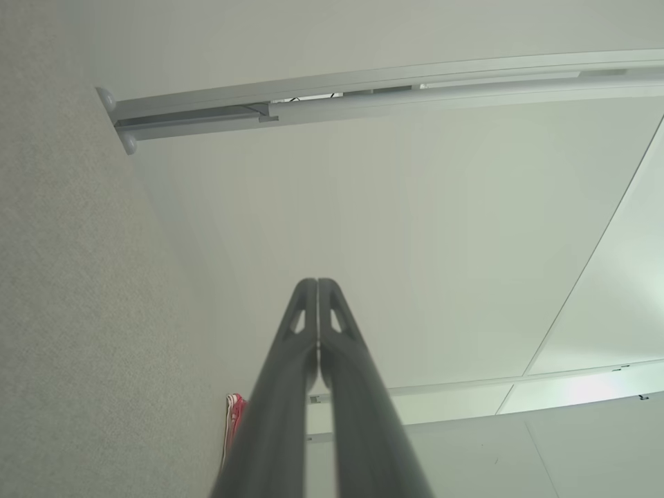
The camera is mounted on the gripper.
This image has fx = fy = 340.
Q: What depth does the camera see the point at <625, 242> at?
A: 845 mm.
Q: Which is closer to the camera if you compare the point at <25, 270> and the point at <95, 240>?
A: The point at <25, 270>.
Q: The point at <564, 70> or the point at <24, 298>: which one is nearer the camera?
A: The point at <24, 298>.
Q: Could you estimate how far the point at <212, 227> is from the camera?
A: 719 mm.
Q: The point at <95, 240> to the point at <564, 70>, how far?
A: 716 mm.
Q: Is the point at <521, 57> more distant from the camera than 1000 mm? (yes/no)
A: No.
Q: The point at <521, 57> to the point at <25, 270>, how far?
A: 696 mm.
